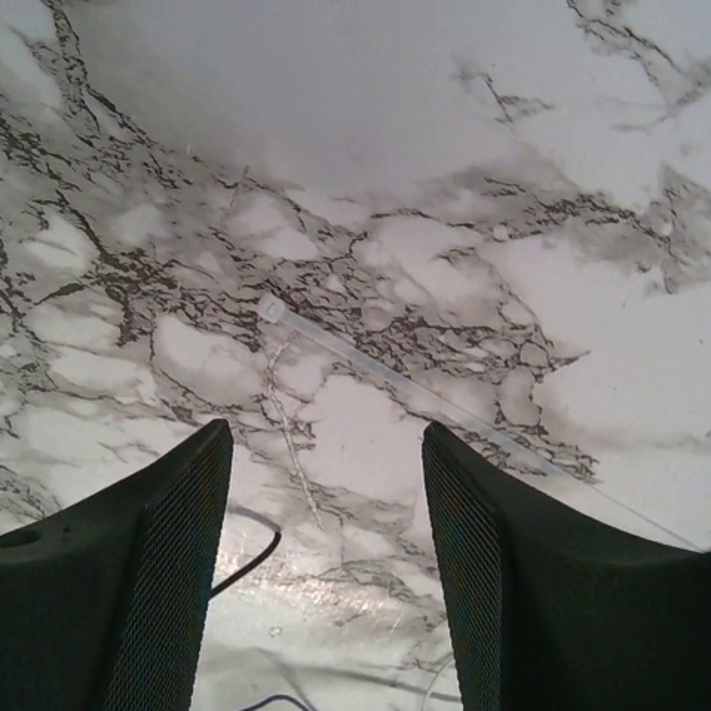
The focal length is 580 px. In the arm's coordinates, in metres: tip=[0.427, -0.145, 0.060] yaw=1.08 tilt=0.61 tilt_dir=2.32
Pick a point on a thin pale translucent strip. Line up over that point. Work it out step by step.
Thin pale translucent strip: at (272, 310)
Going straight down, the gripper lands at: (281, 366)
Offset right in the picture: about -0.002 m
Offset up in the picture: about 0.019 m
Picture right, in the arm's axes = (cos(yaw), sin(yaw)) = (cos(1.08), sin(1.08)) = (0.471, 0.882)
Picture up, in the arm's axes = (-sin(yaw), cos(yaw)) = (-0.882, 0.471)
Move = offset right * picture right + offset up * picture up = -0.002 * (0.471, 0.882) + 0.019 * (-0.882, 0.471) = (-0.018, 0.007) m
Target = tip + move = (0.427, -0.145) + (-0.018, 0.007) = (0.409, -0.138) m
Distance to move = sqrt((-0.018)^2 + 0.007^2) = 0.019 m
Lined up before the move (within 0.02 m)? 0.019 < 0.02, so yes
